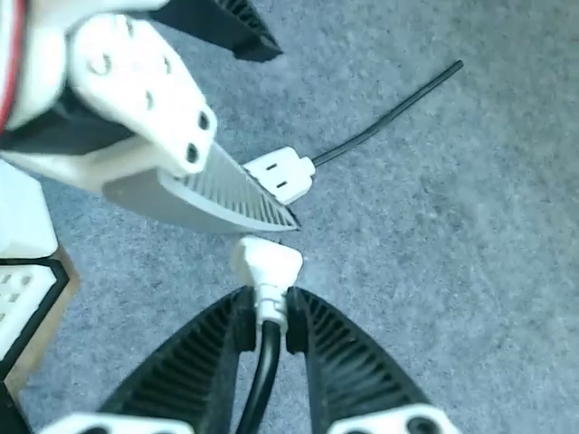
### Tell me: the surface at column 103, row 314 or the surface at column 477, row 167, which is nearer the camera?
surface at column 103, row 314

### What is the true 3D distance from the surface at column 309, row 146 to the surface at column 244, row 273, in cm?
13.7

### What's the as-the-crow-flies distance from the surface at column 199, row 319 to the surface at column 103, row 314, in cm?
14.3

